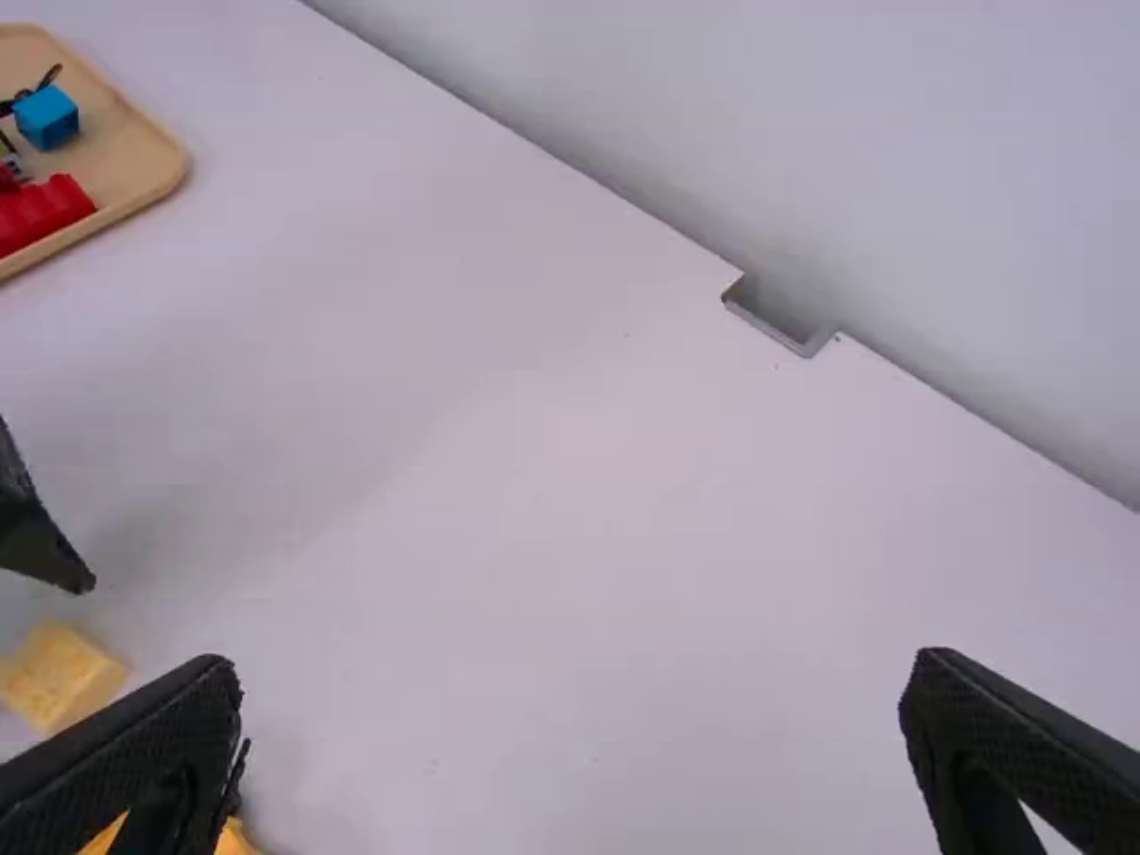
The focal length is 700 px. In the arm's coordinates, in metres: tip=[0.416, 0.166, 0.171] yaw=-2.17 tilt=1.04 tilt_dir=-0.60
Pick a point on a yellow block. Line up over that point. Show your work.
Yellow block: pixel (63, 677)
Spot straight below the gripper: (578, 827)
Offset right in the picture ~ -0.209 m
Offset up in the picture ~ 0.051 m
Picture right, in the arm's axes = (cos(yaw), sin(yaw)) = (cos(-2.17), sin(-2.17)) = (-0.564, -0.826)
Picture up, in the arm's axes = (-sin(yaw), cos(yaw)) = (0.826, -0.564)
Move = offset right * picture right + offset up * picture up = -0.209 * (-0.564, -0.826) + 0.051 * (0.826, -0.564) = (0.160, 0.144) m
New position = tip + move = (0.416, 0.166) + (0.160, 0.144) = (0.576, 0.310) m
Length of the move = sqrt(0.160**2 + 0.144**2) = 0.215 m
Lined up already (within 0.02 m)? 0.215 >= 0.02, so no
